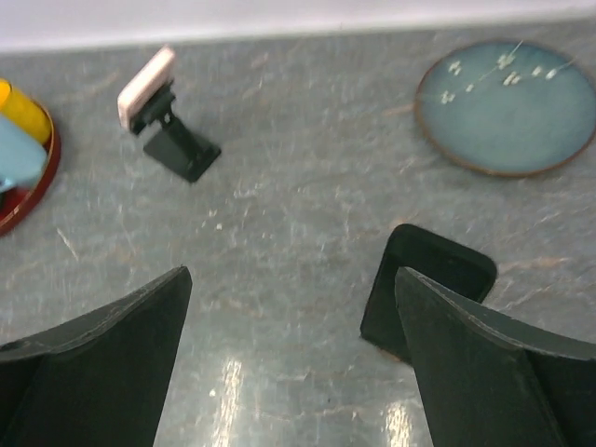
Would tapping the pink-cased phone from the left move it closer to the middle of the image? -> yes
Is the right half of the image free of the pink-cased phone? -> yes
